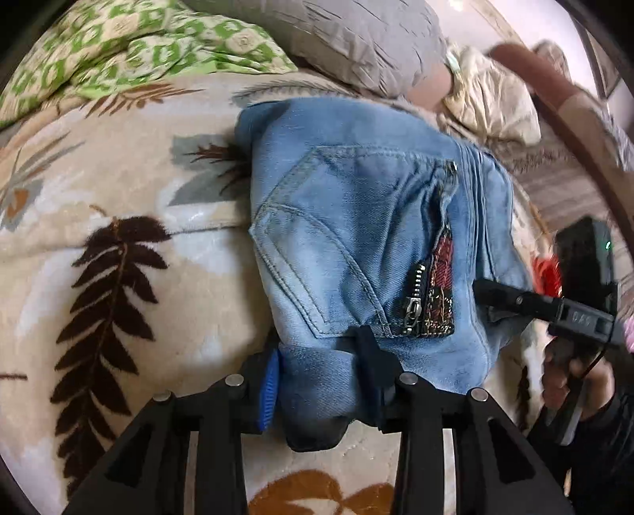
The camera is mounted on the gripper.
distance from the folded light-blue denim pants at x=356, y=237 to the cream leaf-patterned fleece blanket at x=119, y=277 (cm): 12
Euclidean distance the spot at pixel x=296, y=173 to the spot at pixel x=253, y=403 (cm): 10
distance the spot at pixel x=254, y=472 to the spot at pixel x=210, y=297 (cm): 9
